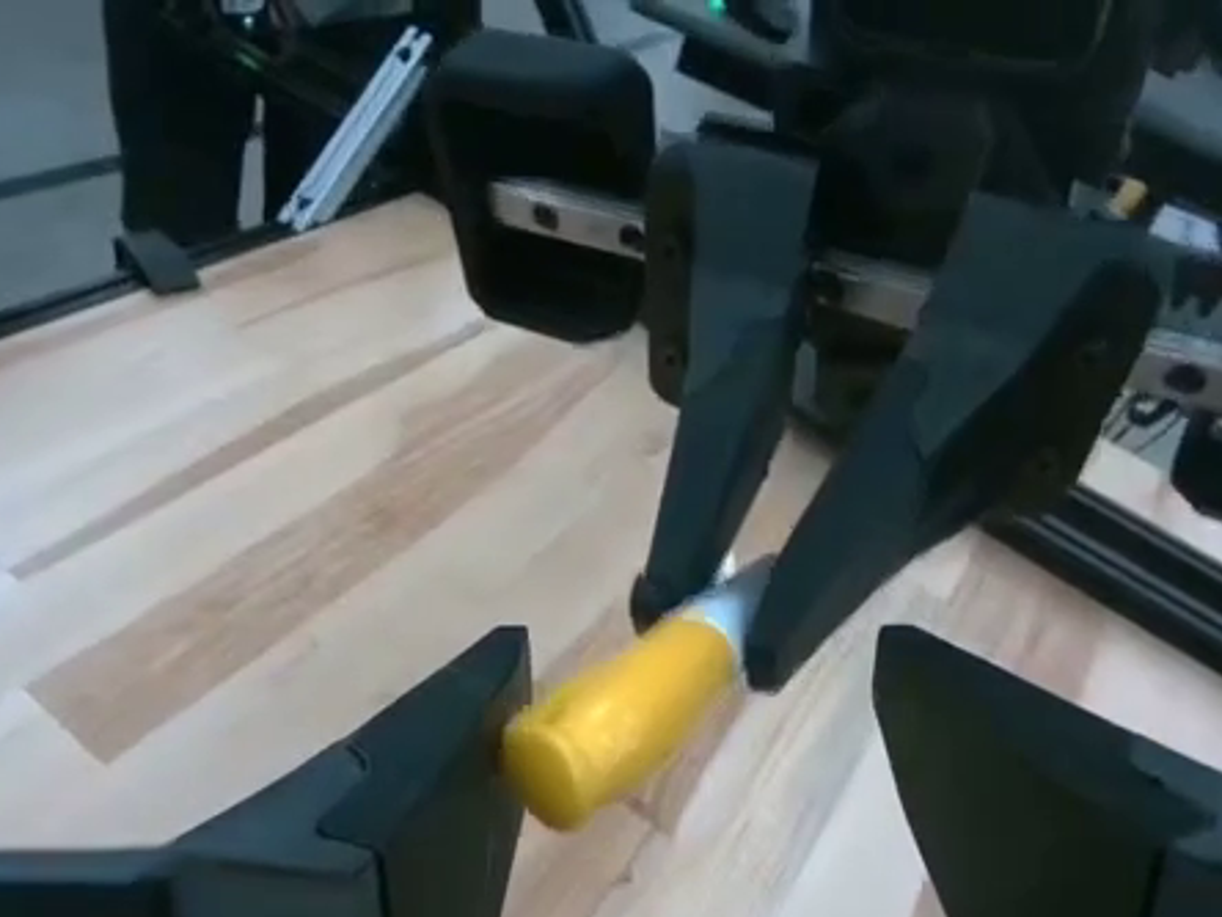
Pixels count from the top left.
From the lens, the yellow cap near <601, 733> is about 9 cm away.
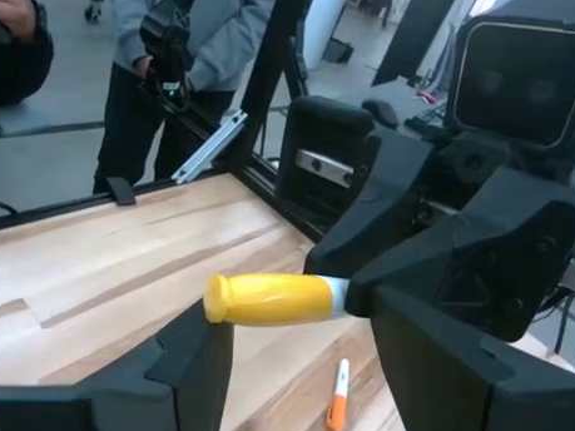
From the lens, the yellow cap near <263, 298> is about 9 cm away.
